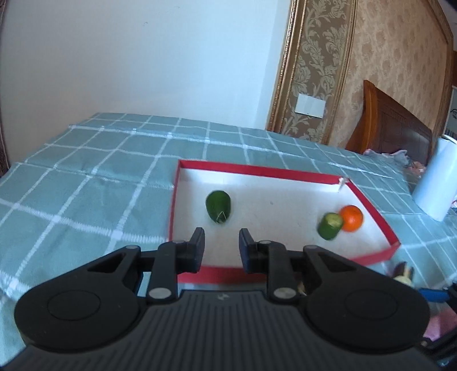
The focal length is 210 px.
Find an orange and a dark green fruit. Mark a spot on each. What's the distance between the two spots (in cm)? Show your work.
Orange: at (351, 214), depth ≈ 26.7 cm
Dark green fruit: at (218, 200), depth ≈ 24.7 cm
Gap across the image ≈ 19.5 cm
Depth gap = 26.7 - 24.7 = 2.0 cm
Total distance = sqrt(gap across the image^2 + depth gap^2) = sqrt(19.5^2 + 2.0^2) = 19.6 cm
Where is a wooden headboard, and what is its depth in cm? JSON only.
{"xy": [388, 128], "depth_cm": 104.2}
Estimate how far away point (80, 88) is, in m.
0.62
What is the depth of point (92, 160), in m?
0.33
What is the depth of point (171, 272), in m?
0.07
